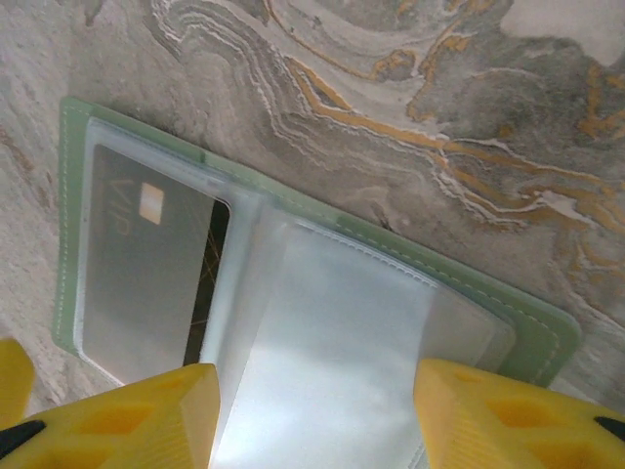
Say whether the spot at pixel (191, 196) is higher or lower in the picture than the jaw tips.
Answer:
higher
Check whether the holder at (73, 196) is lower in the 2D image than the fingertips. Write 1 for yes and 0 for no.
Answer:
0
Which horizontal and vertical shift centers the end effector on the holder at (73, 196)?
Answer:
left 0.086 meters, up 0.027 meters
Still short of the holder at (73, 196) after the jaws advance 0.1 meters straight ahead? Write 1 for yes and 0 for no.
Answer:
0
